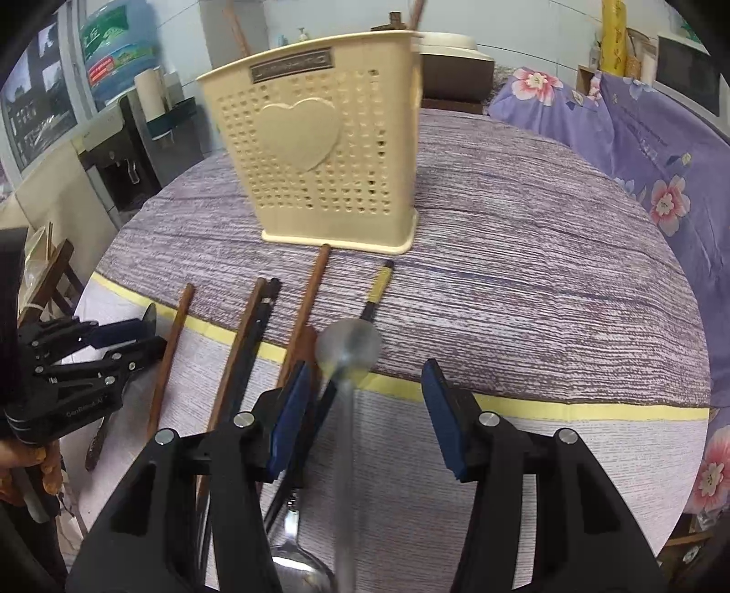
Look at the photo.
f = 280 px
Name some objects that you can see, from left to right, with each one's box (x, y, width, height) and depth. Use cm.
- brown wooden chopstick: [147, 283, 48, 158]; 16.1 cm
- beige plastic basket: [198, 31, 223, 223]; 14.6 cm
- brown wooden chopstick: [207, 277, 60, 155]; 13.7 cm
- black chopstick: [264, 260, 130, 275]; 11.3 cm
- brown wooden chopstick: [276, 244, 55, 143]; 19.6 cm
- metal spoon: [315, 319, 66, 274]; 14.9 cm

